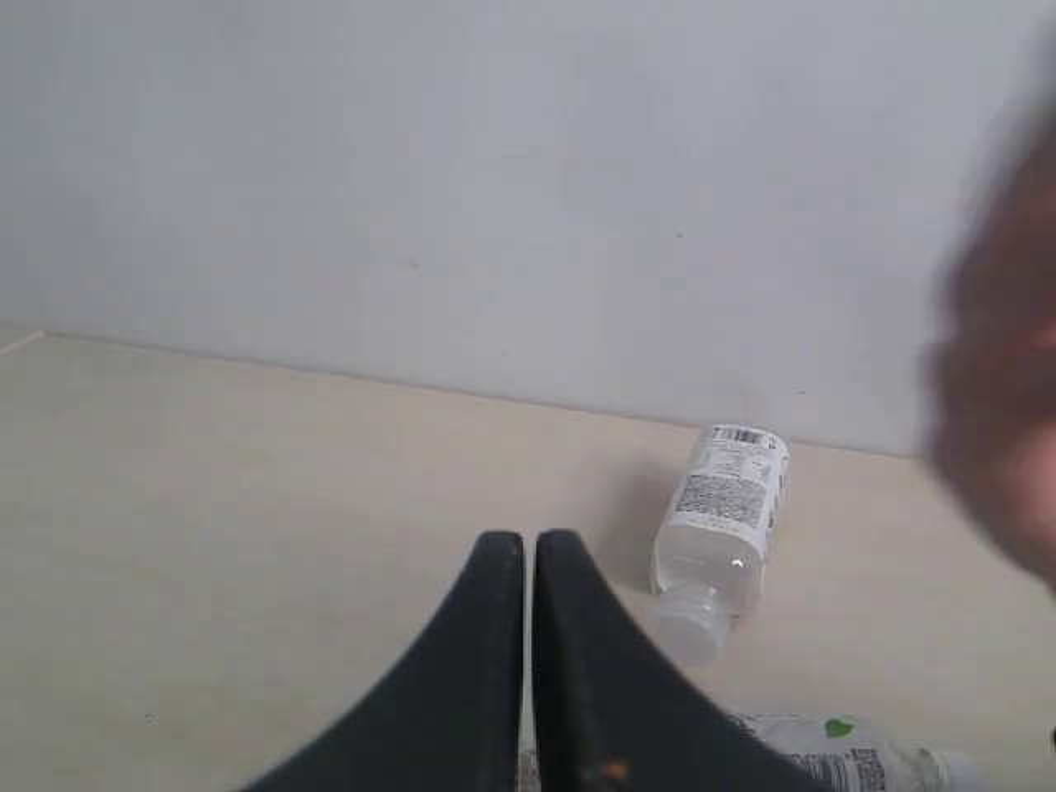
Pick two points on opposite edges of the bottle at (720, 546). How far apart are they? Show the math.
Real size ≈ 6.1 cm
Endpoints: (658, 533), (766, 557)
Apparent size = √((766 − 658)² + (557 − 533)²) = 111 px
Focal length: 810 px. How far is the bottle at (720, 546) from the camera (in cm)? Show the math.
Distance = focal length × real size / apparent size = 810 × 6.1 / 111 = 44.5 cm
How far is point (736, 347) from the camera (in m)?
0.62
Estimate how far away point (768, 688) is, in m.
0.44
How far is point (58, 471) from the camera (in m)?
0.69
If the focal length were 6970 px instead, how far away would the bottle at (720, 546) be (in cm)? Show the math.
Distance = focal length × real size / apparent size = 6970 × 6.1 / 111 = 383.0 cm
